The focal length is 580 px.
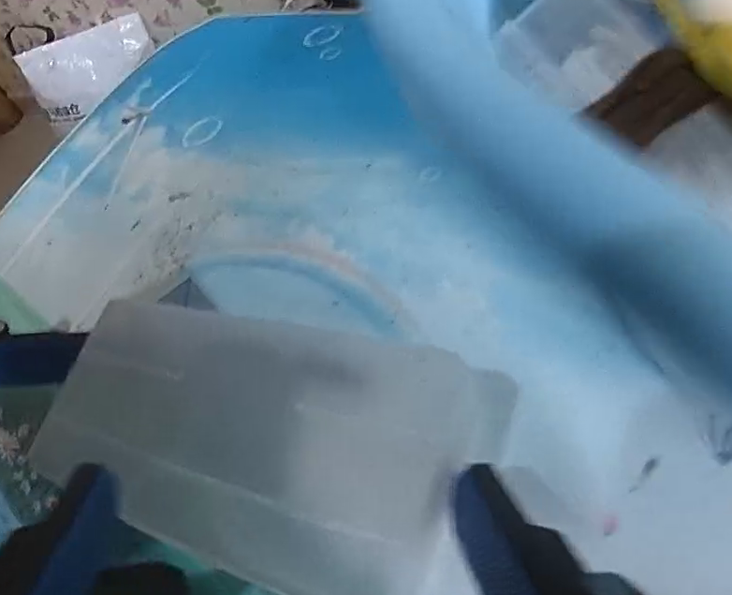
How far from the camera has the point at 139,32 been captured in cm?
105.7

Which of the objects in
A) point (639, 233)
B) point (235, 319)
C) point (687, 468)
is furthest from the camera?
point (235, 319)

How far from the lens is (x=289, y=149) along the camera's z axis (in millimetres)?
228

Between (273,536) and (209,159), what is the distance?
0.180m

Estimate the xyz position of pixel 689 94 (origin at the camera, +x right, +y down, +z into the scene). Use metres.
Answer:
(0.055, -0.033, 0.081)

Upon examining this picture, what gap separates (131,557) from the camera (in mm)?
145

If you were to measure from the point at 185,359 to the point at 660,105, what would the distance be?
4.89 inches

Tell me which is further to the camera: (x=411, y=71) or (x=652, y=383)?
(x=652, y=383)

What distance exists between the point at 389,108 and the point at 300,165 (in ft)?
0.143

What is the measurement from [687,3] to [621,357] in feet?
0.297

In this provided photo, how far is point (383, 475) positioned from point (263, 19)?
0.294 m

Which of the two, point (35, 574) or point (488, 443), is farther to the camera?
point (488, 443)

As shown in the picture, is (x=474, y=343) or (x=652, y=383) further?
(x=474, y=343)

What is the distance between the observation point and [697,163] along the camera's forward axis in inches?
3.20

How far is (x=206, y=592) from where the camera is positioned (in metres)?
0.133

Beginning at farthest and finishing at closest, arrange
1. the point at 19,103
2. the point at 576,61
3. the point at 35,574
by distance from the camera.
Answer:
the point at 19,103 → the point at 576,61 → the point at 35,574

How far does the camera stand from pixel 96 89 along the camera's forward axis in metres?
1.095

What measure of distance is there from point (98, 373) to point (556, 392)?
12.6 cm

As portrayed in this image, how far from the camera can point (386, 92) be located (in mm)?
229

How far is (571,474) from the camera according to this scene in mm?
126

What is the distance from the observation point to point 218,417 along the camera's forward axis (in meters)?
0.131

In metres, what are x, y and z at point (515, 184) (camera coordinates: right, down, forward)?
(0.016, -0.012, 0.057)

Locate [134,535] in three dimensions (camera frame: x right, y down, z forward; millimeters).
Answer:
(-67, 70, 149)
